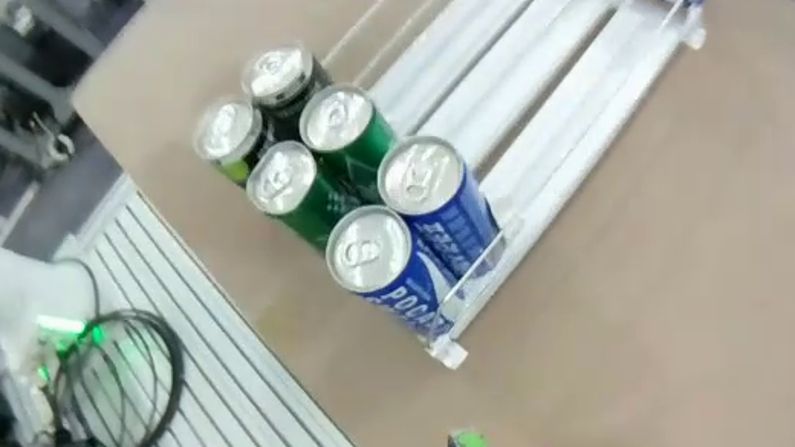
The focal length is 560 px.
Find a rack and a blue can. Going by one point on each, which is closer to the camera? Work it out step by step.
Rack: at (540, 58), depth ≈ 44.1 cm
Blue can: at (378, 257), depth ≈ 31.4 cm
Depths: 31.4 < 44.1
Answer: blue can
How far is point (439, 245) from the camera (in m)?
0.351
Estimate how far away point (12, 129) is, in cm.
223.9
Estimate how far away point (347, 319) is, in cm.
47.3
